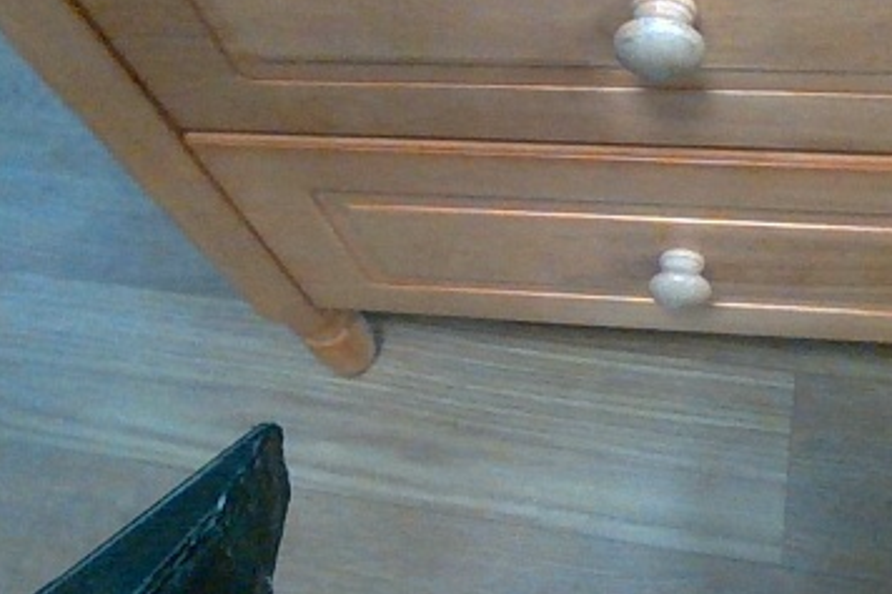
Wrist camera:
Query: When the round knob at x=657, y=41 is dragged toward the photo's centre, which side of it leads, left or right?
Result: left
Query: Suppose the image is mirrored across its horizontal midline. Is the round knob then left or right of centre?
Result: right
